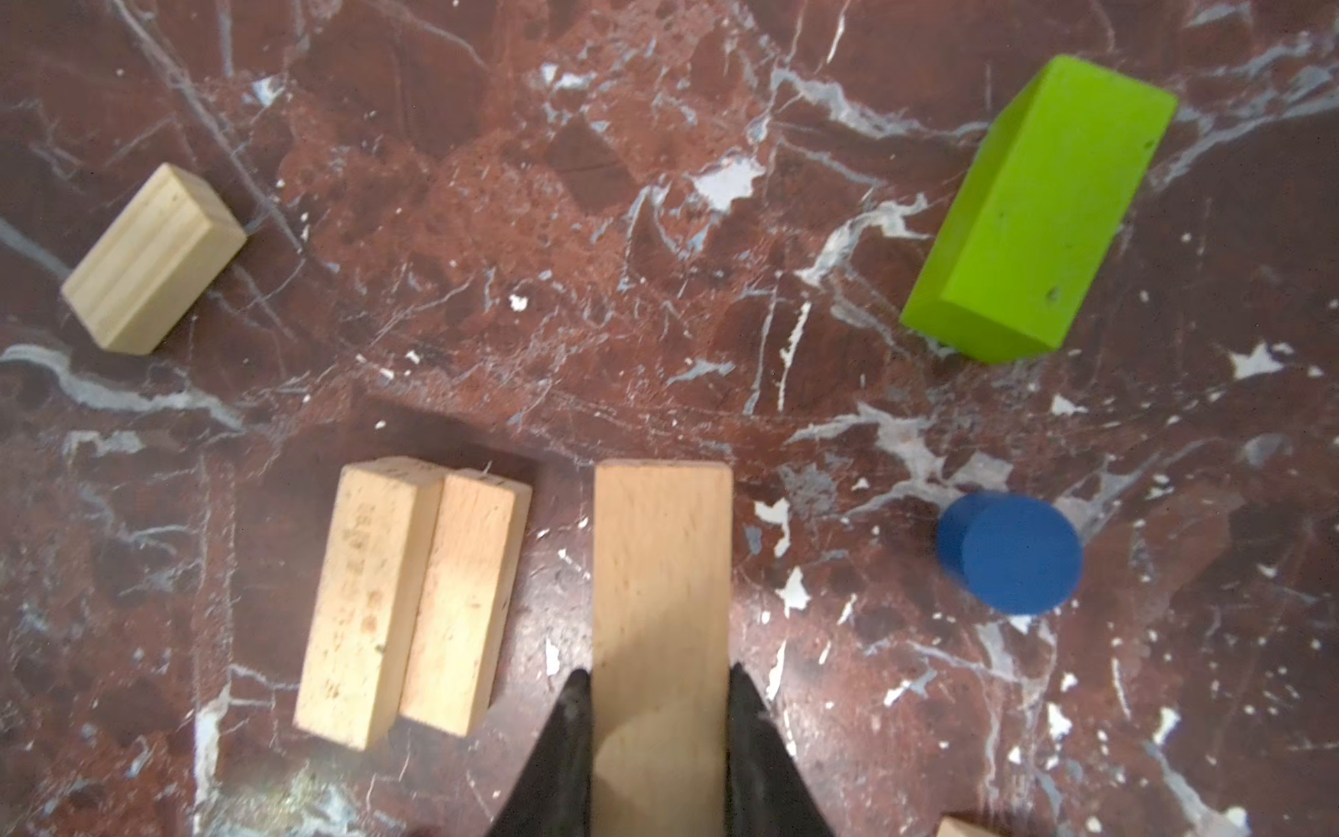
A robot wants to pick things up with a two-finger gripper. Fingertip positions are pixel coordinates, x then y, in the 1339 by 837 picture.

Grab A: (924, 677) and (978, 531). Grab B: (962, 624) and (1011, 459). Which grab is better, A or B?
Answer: B

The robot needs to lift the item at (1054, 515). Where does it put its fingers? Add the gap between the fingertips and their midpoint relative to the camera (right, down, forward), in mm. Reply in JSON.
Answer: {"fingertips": [[957, 631], [1033, 458]], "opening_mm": 52, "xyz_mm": [101, 34, 139]}

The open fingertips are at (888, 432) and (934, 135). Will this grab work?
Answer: No

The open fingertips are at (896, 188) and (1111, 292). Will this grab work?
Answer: Yes

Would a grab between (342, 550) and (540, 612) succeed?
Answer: Yes

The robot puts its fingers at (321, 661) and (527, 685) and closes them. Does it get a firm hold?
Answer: Yes

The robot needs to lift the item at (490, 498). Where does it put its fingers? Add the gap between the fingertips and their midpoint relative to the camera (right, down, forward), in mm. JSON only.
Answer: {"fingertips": [[415, 727], [460, 448]], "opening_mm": 90, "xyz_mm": [-72, 53, 159]}

